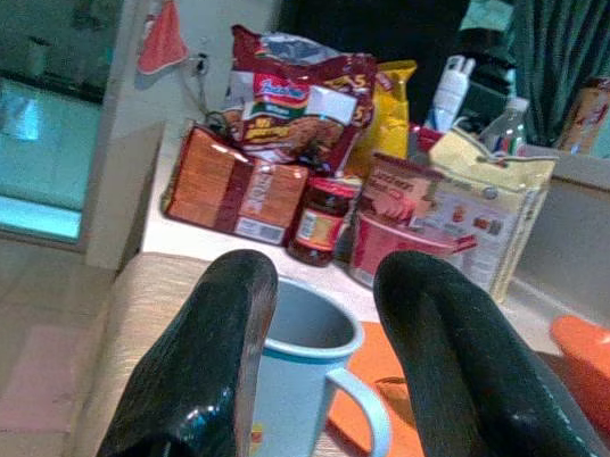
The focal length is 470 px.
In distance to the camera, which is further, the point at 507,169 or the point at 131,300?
the point at 507,169

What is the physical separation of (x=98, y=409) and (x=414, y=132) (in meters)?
0.58

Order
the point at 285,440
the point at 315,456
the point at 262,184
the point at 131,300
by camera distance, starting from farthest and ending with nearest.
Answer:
1. the point at 262,184
2. the point at 131,300
3. the point at 315,456
4. the point at 285,440

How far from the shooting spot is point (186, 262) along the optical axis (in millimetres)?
452

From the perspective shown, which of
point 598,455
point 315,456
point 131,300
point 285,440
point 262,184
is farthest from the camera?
point 262,184

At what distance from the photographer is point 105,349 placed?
0.30 meters

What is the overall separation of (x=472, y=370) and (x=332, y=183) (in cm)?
51.8

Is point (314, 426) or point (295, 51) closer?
point (314, 426)

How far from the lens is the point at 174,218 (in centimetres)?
56.7

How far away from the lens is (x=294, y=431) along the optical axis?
0.21 meters

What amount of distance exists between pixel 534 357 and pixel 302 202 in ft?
1.71

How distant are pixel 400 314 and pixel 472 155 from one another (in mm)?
592

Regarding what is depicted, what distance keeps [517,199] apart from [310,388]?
1.480ft

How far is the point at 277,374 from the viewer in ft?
0.65

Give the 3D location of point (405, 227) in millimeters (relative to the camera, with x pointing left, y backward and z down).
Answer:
(-118, -552, 0)

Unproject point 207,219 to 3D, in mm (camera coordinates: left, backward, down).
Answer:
(120, -570, -10)

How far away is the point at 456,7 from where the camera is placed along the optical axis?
77.3cm

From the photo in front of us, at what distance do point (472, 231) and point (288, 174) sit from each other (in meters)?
0.24

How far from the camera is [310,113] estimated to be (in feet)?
1.82

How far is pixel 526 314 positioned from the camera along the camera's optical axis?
2.093 ft

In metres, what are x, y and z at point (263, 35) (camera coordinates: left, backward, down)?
(0.052, -0.579, -0.241)

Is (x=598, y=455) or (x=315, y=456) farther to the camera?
(x=315, y=456)

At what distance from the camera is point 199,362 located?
0.06 m
